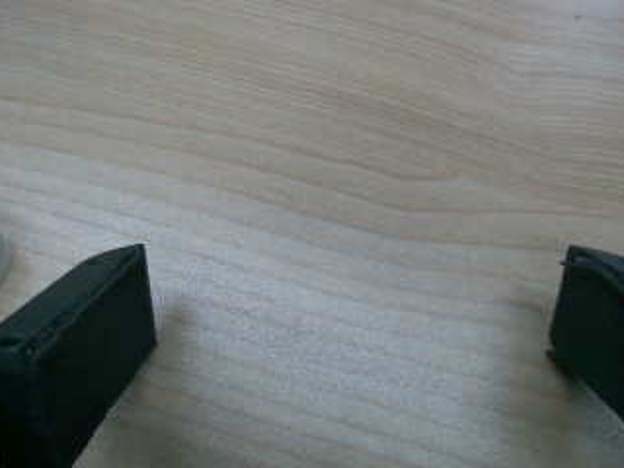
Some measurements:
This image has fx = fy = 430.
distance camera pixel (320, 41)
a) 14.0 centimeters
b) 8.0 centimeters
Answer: a) 14.0 centimeters
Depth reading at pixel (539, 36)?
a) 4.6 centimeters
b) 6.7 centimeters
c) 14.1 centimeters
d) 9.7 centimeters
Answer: c) 14.1 centimeters
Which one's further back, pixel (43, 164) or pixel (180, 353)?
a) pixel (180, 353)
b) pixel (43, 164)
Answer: b) pixel (43, 164)
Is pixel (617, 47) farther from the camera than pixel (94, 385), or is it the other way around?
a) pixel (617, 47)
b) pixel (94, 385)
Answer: a) pixel (617, 47)
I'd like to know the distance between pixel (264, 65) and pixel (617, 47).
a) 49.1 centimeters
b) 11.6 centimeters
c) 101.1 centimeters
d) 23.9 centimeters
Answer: b) 11.6 centimeters
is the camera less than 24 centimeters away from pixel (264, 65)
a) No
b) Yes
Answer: b) Yes
